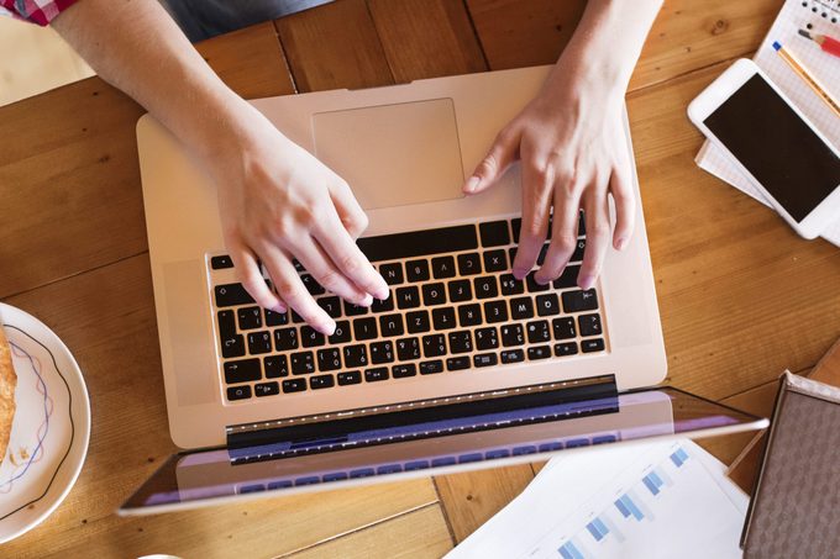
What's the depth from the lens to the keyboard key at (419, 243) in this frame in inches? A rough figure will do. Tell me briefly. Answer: 30 inches from the camera.
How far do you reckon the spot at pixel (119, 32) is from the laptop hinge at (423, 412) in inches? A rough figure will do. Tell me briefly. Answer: Roughly 13 inches in a straight line.
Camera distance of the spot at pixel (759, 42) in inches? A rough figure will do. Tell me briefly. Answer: It's about 32 inches away.
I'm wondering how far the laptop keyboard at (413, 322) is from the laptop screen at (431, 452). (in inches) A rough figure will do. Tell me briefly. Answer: Around 4 inches.
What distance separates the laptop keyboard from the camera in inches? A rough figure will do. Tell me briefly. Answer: The camera is 30 inches from the laptop keyboard.
